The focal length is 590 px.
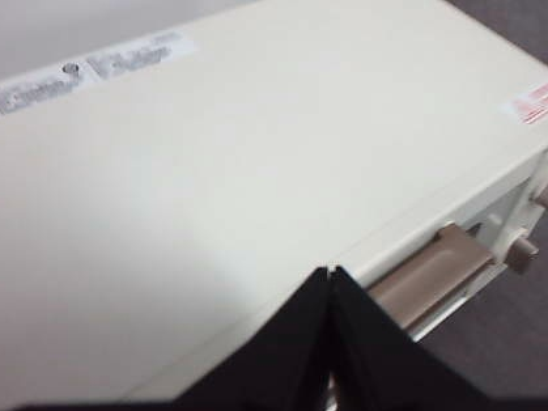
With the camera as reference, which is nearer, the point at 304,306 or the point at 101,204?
the point at 304,306

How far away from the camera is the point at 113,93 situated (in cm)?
32.6

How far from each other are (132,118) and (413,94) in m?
0.159

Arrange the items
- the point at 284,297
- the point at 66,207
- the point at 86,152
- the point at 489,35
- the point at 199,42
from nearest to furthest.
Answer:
the point at 284,297 < the point at 66,207 < the point at 86,152 < the point at 199,42 < the point at 489,35

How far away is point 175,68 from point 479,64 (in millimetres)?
189

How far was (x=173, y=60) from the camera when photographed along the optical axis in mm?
347

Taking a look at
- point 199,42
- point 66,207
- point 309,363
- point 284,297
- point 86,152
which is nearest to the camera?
point 309,363

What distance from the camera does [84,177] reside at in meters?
0.286

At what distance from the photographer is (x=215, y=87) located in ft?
1.098

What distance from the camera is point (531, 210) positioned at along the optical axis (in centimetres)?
40.1

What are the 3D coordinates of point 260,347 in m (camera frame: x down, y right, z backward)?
(0.022, -0.002, -0.095)

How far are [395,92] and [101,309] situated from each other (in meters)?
0.201

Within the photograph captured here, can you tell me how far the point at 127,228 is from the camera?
269mm

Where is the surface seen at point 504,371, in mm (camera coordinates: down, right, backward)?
(127, 177, -452)

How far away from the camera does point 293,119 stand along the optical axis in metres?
0.321

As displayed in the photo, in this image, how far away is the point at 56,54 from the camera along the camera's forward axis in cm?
54.2

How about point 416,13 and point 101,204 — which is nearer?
point 101,204

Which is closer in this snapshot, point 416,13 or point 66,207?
point 66,207

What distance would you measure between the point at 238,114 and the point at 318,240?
9.2 centimetres

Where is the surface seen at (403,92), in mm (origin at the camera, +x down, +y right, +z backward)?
(-67, 76, -343)

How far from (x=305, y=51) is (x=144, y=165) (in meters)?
0.131

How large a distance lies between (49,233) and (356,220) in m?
0.134

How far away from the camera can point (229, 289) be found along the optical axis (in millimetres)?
252
